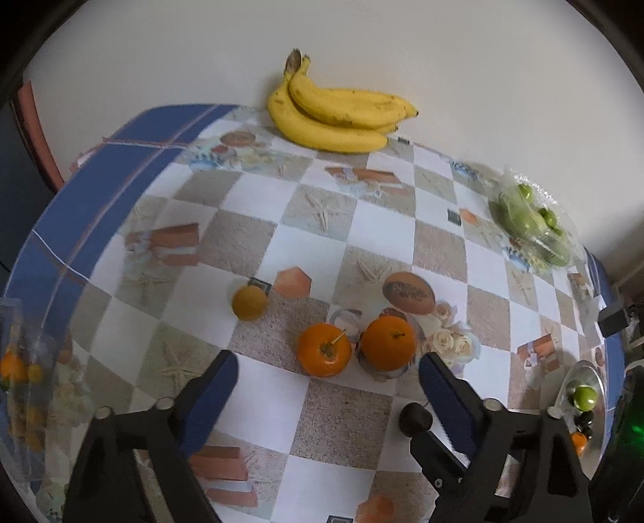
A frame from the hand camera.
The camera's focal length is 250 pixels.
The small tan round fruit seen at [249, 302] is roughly 1 in across.
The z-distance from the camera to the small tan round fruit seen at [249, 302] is 7 in.
